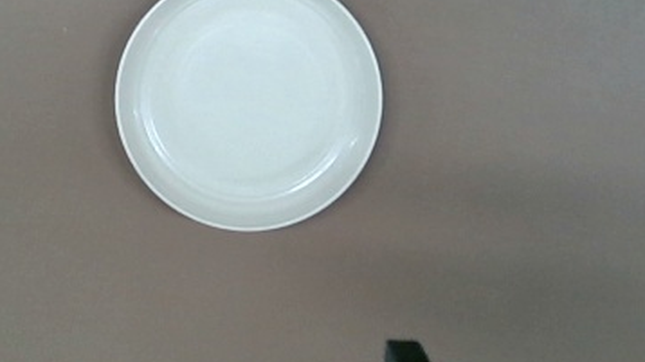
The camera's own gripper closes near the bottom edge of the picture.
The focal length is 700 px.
Prompt: gap between jaw tips and the beige plate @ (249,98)?
Response: 38.1 cm.

